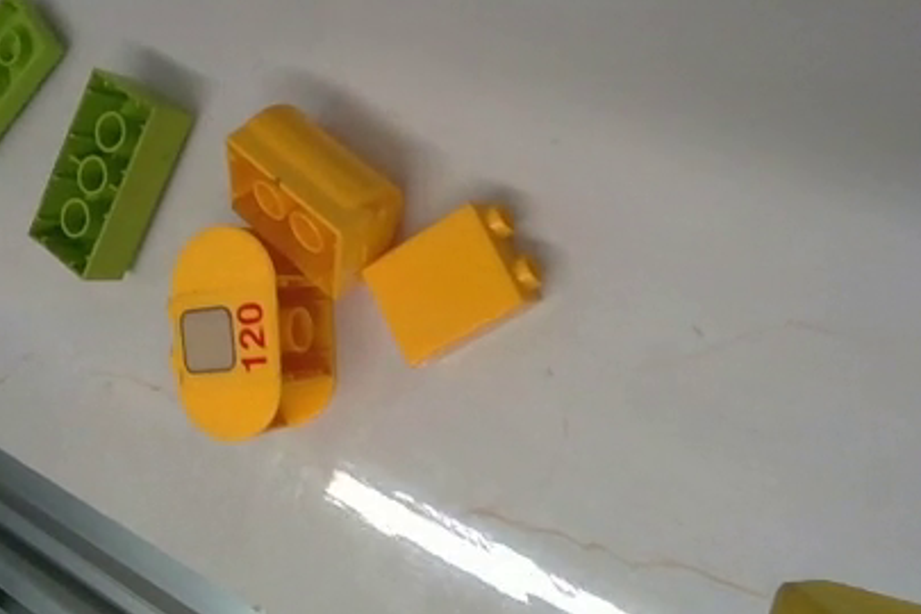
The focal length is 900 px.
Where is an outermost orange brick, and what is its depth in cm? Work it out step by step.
Position in the image: (455, 283)
Opposite edges: (385, 319), (521, 241)
Size in pixels = √((521 − 385)² + (319 − 241)²) = 157 px
Physical size ≈ 4.3 cm
Distance = focal length × physical size ÷ size in pixels = 900 × 4.3 ÷ 157 = 24.6 cm
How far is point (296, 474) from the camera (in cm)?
28.6
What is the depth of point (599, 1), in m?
0.236
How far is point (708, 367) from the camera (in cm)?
22.4
